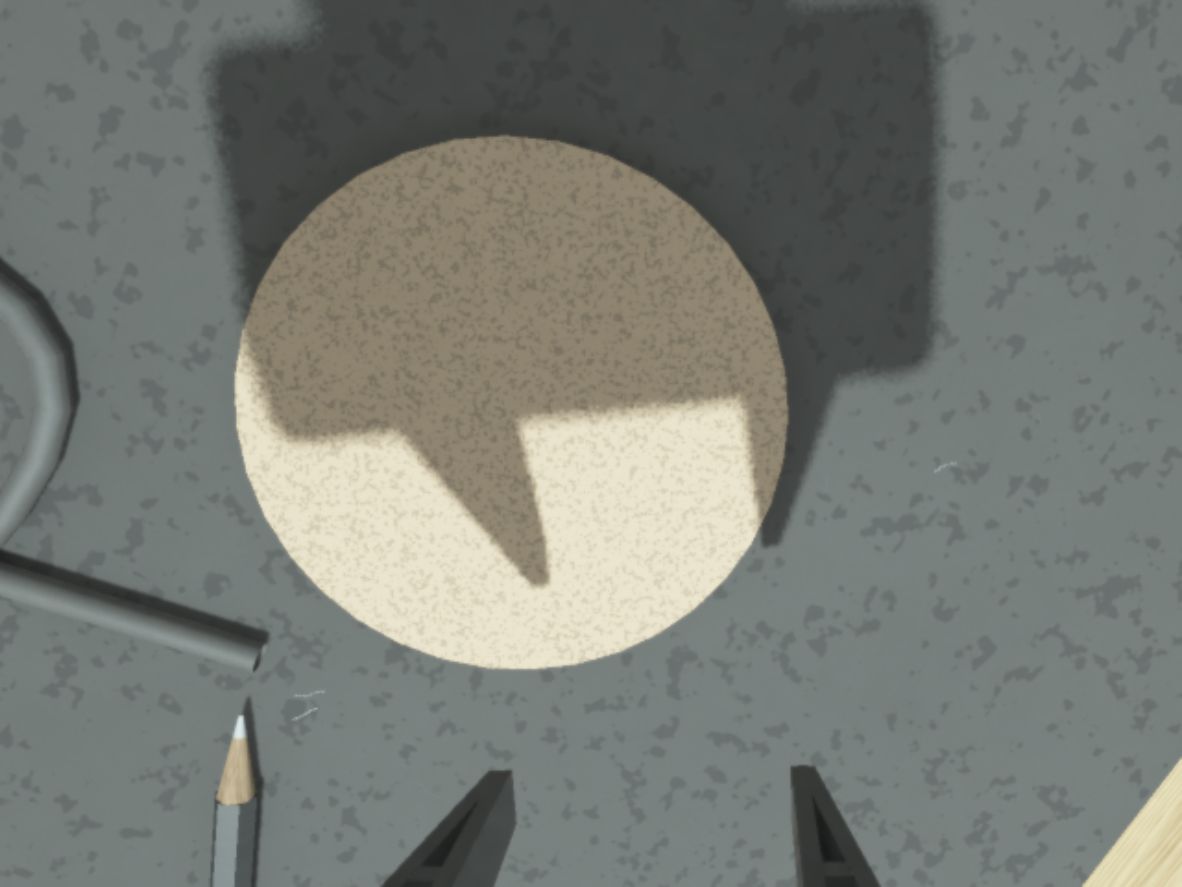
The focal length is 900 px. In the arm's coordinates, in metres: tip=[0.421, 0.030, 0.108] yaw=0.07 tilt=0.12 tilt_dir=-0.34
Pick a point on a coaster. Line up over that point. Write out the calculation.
Coaster: at (510, 401)
Where the gripper would land: (647, 635)
Offset right in the image ≈ -0.023 m
Offset up in the image ≈ 0.051 m
Image right, in the arm's axes = (cos(yaw), sin(yaw)) = (cos(0.07), sin(0.07)) = (0.998, 0.070)
Image up, in the arm's axes = (-sin(yaw), cos(yaw)) = (-0.070, 0.998)
Move = offset right × image right + offset up × image up = -0.023 × (0.998, 0.070) + 0.051 × (-0.070, 0.998) = (-0.027, 0.049) m
New position = tip + move = (0.421, 0.030) + (-0.027, 0.049) = (0.394, 0.079) m
Length of the move = √((-0.027)² + 0.049²) = 0.056 m
Lined up before moving (within 0.02 m)? 0.056 ≥ 0.02, so no
